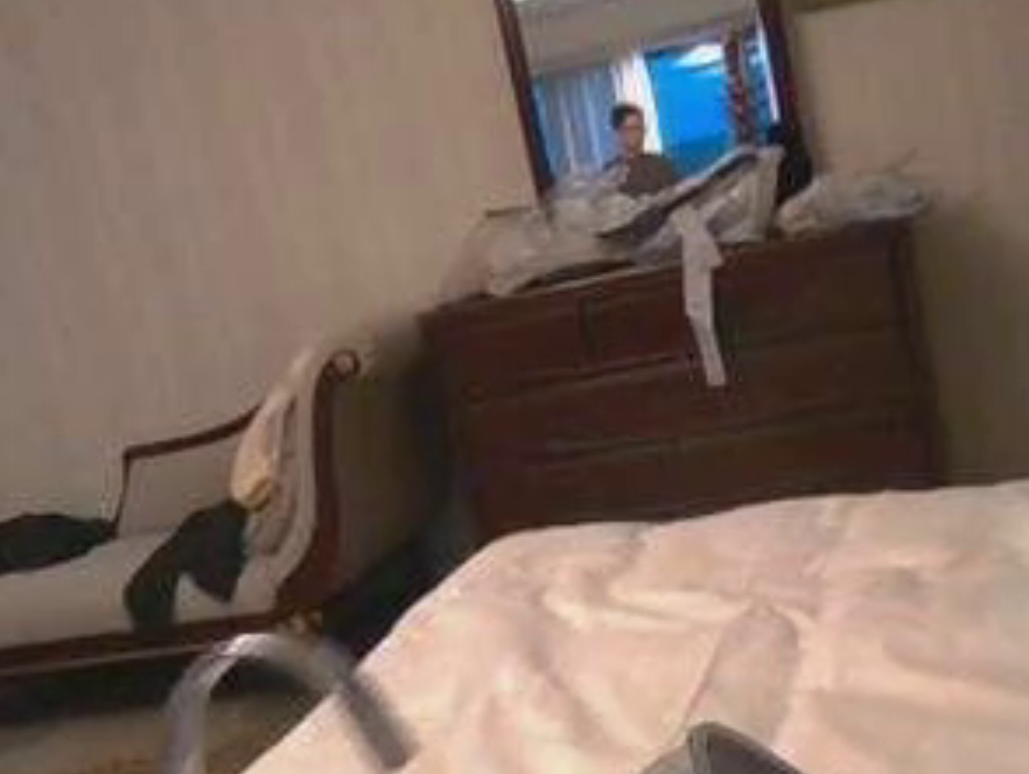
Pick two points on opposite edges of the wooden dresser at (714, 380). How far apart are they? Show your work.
Real size ~ 114.6 cm
Edge pixels: (449, 420), (923, 350)
Size in pixels = sqrt((923 - 449)**2 + (420 - 350)**2) = 479 px
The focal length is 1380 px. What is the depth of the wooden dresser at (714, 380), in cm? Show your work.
Distance = focal length * real size / size in pixels = 1380 * 114.6 / 479 = 330.2 cm
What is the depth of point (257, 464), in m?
3.296
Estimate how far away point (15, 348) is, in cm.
416.3
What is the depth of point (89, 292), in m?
4.060
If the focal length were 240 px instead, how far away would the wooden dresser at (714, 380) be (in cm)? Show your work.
Distance = focal length * real size / size in pixels = 240 * 114.6 / 479 = 57.4 cm
